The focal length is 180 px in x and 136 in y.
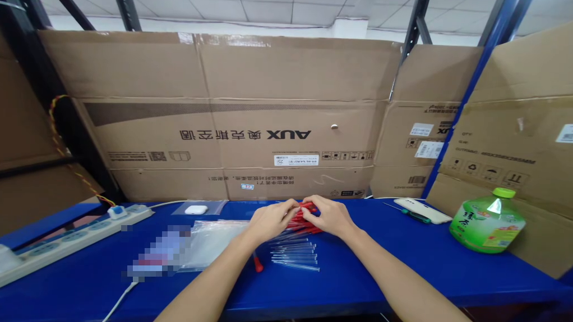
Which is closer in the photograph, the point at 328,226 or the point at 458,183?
the point at 328,226

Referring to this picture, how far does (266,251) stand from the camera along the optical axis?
404 mm

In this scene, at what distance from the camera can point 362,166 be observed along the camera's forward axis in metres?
0.606

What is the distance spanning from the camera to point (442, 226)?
492 mm

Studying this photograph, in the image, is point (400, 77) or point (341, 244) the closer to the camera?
point (341, 244)

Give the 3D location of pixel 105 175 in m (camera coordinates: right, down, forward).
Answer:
(-0.605, 0.064, 0.630)

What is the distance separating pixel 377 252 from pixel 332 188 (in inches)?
13.25

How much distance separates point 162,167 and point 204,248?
15.16 inches

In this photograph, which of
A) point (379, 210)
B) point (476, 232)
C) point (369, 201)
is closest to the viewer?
point (476, 232)

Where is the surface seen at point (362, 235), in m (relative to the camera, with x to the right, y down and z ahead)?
(0.165, 0.214, 0.369)

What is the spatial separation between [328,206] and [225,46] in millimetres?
552

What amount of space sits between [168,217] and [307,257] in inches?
17.73

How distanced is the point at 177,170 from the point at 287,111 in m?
0.444

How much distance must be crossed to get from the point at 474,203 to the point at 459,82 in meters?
0.457

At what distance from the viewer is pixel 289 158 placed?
58.2 centimetres

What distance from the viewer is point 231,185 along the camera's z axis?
64.0 centimetres

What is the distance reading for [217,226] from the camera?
48.1 cm

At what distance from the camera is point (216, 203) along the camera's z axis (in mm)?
625

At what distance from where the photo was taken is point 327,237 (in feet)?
1.455

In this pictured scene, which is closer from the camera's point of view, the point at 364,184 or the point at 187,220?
the point at 187,220

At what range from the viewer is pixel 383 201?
2.115 feet

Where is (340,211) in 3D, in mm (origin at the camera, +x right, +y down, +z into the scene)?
(126, 154, 399)

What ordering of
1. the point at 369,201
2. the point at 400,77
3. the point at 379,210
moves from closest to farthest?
1. the point at 400,77
2. the point at 379,210
3. the point at 369,201
